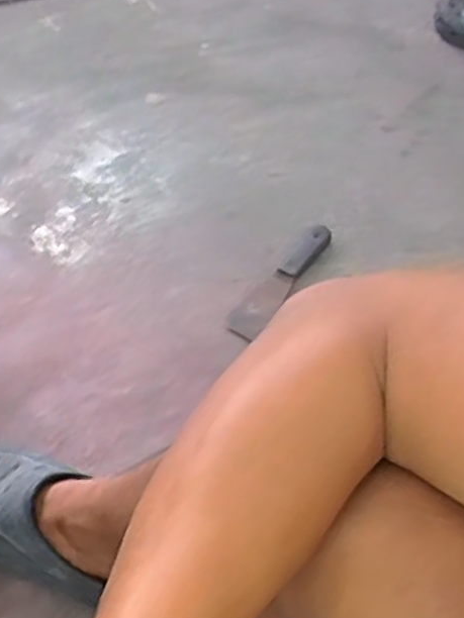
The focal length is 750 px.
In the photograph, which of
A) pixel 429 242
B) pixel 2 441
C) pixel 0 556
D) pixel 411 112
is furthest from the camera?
pixel 411 112

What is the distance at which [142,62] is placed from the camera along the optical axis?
1.305 meters

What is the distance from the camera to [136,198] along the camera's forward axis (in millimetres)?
1040

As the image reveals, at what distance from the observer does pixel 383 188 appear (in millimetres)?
1062

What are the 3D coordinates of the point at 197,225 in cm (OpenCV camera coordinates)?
(-4.5, -10.8, 98.4)

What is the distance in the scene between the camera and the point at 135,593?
255 mm

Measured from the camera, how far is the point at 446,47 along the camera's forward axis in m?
1.374

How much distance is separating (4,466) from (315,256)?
45.6 centimetres

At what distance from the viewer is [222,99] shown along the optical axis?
126.7 cm

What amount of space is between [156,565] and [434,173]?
36.66 inches

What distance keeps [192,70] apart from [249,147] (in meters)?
0.310

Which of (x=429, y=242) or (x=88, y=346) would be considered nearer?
(x=88, y=346)

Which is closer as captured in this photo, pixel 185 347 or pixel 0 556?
pixel 0 556

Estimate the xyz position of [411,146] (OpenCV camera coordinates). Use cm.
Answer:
(26.7, -24.0, 113.1)

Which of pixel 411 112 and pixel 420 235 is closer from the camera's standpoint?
pixel 420 235

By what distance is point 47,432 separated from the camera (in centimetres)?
78.8

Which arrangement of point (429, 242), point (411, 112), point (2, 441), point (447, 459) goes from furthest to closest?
point (411, 112)
point (429, 242)
point (2, 441)
point (447, 459)

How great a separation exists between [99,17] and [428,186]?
688mm

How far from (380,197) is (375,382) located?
79.1 cm

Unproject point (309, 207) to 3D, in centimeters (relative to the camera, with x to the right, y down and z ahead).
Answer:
(10.6, -13.8, 102.8)

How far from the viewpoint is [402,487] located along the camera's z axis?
0.311 m

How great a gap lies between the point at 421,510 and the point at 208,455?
9.5cm

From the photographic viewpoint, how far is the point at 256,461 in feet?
0.908
